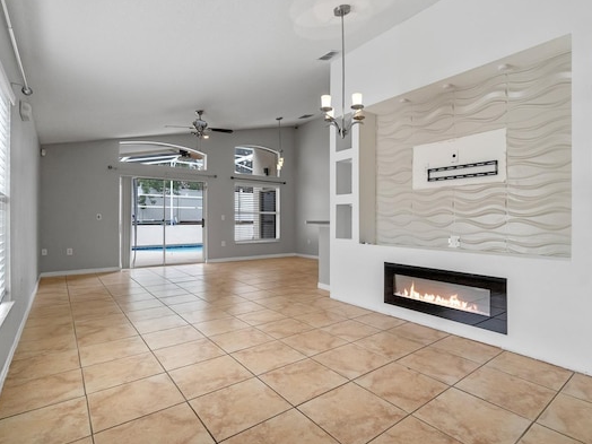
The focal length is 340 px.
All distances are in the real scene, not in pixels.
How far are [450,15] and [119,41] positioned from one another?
315cm

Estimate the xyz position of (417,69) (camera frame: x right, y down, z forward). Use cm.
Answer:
(128, -160, 341)

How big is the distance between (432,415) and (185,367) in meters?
1.73

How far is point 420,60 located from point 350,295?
283 cm

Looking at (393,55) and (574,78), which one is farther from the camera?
(393,55)

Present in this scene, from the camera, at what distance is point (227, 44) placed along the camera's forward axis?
3.60 metres

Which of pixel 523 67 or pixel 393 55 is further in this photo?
pixel 393 55

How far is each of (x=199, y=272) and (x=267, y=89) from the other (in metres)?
3.90

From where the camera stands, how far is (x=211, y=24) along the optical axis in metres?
3.17

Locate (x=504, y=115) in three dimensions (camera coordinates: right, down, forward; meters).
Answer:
(2.01, -1.02, 3.06)

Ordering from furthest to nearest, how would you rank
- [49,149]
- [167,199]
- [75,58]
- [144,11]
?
[167,199], [49,149], [75,58], [144,11]

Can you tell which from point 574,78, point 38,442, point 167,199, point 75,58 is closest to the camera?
point 38,442

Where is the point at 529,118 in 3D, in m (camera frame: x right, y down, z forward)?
(2.13, -0.95, 2.89)

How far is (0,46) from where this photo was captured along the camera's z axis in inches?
98.8

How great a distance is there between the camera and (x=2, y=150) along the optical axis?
2.84 metres

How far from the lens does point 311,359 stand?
103 inches

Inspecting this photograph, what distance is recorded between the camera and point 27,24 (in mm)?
2832

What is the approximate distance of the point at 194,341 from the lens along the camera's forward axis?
3082mm

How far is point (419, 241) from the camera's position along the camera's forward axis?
3795 millimetres

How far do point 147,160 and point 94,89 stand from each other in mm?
4077

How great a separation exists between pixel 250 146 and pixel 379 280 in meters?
6.43

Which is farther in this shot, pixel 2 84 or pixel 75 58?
pixel 75 58

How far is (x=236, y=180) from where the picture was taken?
358 inches
